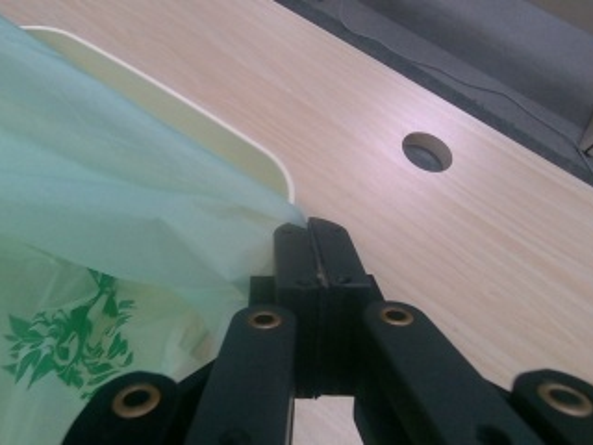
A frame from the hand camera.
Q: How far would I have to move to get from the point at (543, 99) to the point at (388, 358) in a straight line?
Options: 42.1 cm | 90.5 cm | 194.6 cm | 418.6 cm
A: 194.6 cm
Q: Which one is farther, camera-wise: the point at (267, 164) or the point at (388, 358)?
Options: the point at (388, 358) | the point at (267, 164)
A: the point at (267, 164)
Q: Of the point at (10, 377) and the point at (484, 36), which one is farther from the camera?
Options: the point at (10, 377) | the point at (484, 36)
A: the point at (484, 36)
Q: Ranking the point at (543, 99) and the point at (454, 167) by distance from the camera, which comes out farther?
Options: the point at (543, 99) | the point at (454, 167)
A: the point at (543, 99)
